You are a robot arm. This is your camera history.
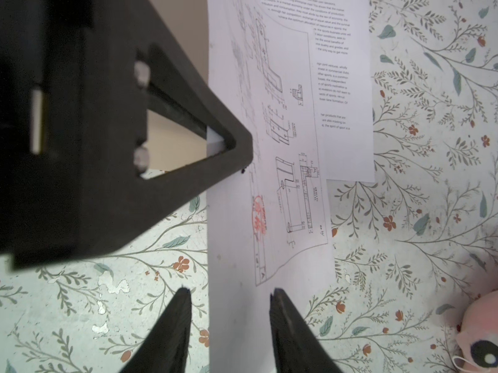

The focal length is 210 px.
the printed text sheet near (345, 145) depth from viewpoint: 275 millimetres
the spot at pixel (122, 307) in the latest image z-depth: 195 millimetres
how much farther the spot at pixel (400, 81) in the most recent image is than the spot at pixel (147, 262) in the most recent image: 105 millimetres
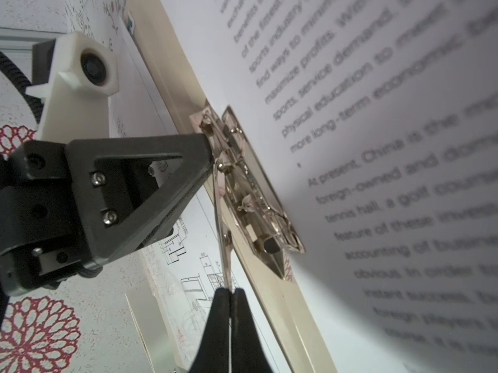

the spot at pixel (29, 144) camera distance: 94 millimetres
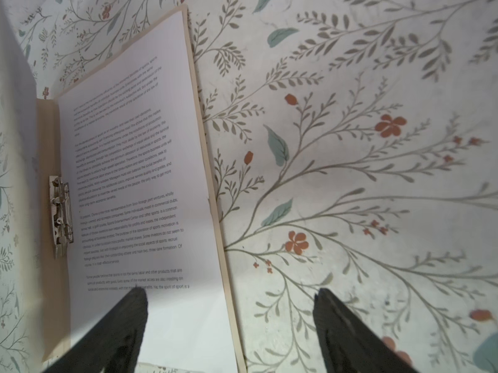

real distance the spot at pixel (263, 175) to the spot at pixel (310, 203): 38 millimetres
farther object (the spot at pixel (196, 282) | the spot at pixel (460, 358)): The spot at pixel (196, 282)
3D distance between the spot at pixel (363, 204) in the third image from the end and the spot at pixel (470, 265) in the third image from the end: 177 millimetres
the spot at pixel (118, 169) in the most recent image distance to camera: 211 millimetres
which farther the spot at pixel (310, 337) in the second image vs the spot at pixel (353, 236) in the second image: The spot at pixel (310, 337) in the second image
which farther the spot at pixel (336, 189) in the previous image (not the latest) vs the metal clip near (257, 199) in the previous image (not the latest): The metal clip near (257, 199) in the previous image (not the latest)
